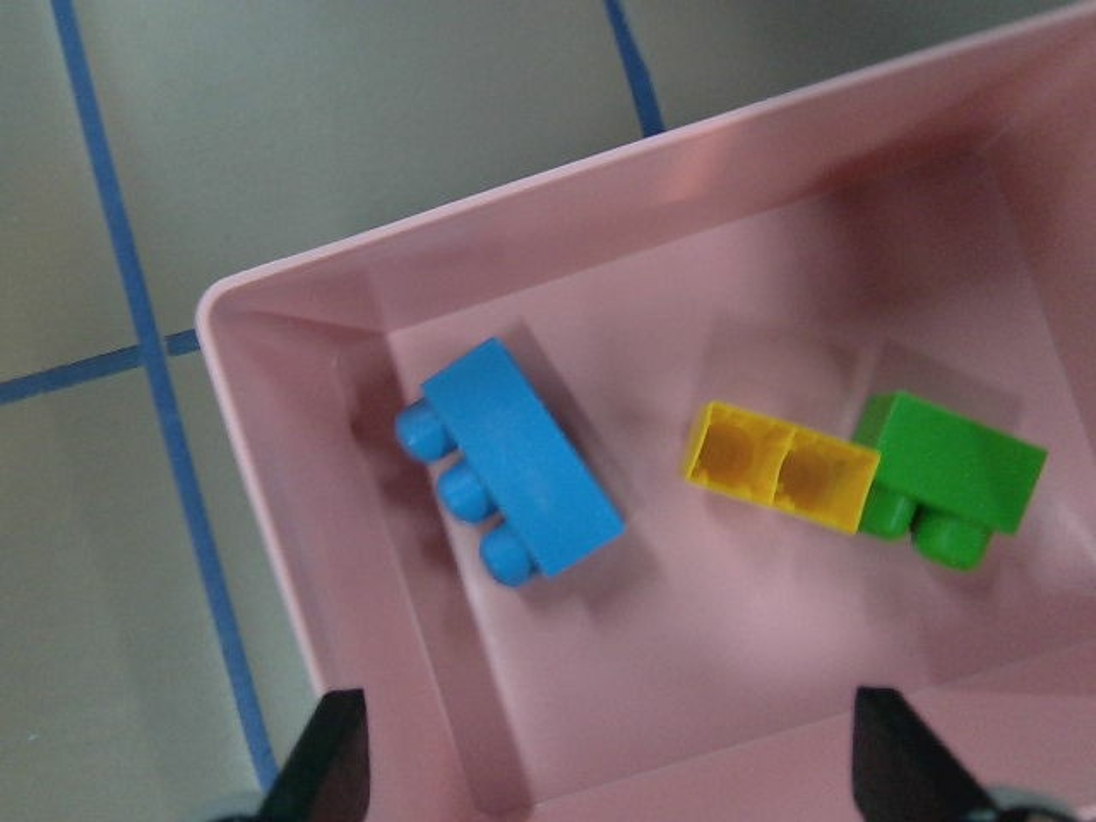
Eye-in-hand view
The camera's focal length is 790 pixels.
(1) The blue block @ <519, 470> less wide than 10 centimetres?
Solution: yes
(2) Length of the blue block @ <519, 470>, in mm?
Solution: 93 millimetres
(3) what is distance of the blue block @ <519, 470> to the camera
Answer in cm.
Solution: 31.7 centimetres
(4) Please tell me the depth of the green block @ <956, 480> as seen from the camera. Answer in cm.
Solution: 30.8 centimetres
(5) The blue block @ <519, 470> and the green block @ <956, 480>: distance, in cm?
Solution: 17.0 centimetres
